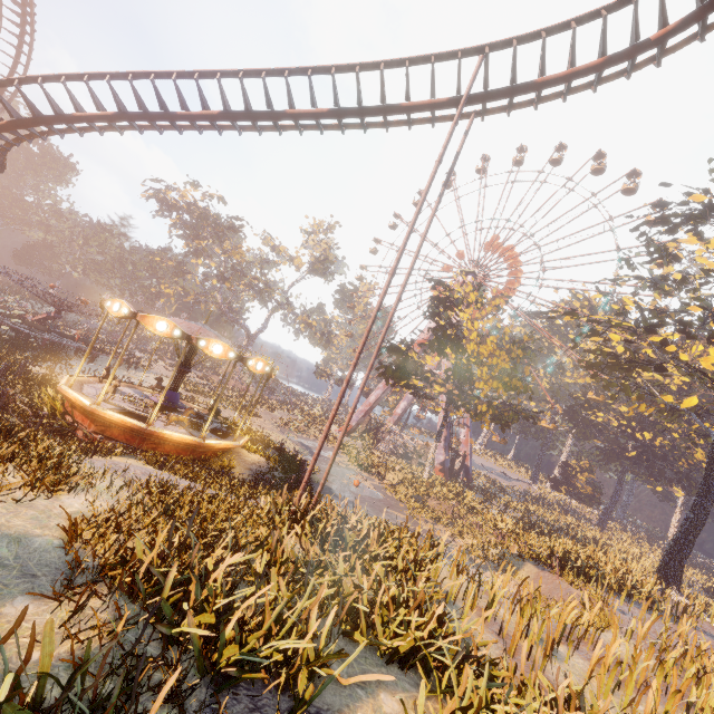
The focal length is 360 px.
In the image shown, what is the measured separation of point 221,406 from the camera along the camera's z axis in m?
30.6

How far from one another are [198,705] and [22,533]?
3.91 m

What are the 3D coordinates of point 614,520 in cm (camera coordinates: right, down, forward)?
(4448, 2827, 6175)

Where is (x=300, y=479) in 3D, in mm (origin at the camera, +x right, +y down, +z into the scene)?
(-2762, 5988, 17500)

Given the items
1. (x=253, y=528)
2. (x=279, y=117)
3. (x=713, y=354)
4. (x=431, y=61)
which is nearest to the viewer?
(x=253, y=528)

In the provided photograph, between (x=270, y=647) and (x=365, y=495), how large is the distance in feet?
63.5

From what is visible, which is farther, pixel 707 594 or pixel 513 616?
pixel 707 594

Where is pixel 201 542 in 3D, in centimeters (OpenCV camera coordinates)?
(-287, 342, 658)

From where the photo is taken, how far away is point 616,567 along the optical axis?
64.5ft

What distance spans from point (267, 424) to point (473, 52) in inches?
1114

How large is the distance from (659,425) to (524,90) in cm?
3189

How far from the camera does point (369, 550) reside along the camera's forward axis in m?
8.99

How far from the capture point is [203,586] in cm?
530

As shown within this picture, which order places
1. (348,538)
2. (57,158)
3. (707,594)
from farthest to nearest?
(57,158), (707,594), (348,538)

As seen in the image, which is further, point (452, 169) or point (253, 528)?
point (452, 169)

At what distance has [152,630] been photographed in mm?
4711

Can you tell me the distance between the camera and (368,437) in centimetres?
4884

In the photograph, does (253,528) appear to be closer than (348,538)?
Yes

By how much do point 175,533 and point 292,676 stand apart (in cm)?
321

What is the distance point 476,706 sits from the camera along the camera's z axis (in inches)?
189

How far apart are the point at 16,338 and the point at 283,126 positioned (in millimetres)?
23950

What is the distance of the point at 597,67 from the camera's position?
448 inches

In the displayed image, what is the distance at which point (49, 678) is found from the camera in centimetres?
366
